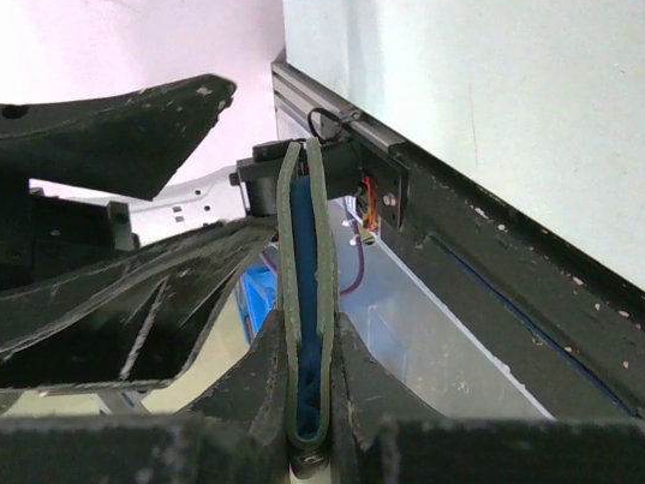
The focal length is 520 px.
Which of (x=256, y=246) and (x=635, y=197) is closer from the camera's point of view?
(x=256, y=246)

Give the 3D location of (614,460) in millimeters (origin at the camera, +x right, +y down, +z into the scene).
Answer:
(18, 14, 32)

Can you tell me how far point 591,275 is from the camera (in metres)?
0.337

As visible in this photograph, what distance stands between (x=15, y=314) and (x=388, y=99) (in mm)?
432

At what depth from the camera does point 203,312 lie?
18.7 cm

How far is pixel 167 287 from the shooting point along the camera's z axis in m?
0.166

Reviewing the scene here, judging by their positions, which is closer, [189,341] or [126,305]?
[126,305]

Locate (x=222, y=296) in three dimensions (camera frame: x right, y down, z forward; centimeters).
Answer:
(-3.5, 1.9, 18.3)

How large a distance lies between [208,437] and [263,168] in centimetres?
49.5

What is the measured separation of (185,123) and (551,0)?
0.240 meters

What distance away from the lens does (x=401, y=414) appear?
7.7 centimetres

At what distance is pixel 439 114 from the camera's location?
17.49 inches

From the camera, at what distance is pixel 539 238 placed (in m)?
0.374

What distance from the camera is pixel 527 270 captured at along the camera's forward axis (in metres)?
0.385

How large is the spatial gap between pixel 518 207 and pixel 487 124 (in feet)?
0.219

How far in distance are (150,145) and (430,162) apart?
0.329 meters

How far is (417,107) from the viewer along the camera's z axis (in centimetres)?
47.4

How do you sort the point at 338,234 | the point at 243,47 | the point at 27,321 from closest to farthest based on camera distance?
the point at 27,321, the point at 338,234, the point at 243,47

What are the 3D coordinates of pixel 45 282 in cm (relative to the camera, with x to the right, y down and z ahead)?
(-8.7, 1.3, 15.9)

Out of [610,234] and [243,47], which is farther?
[243,47]

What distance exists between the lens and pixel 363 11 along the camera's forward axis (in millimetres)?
520

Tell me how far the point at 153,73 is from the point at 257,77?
16.2cm

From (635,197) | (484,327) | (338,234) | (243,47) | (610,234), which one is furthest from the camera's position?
(243,47)
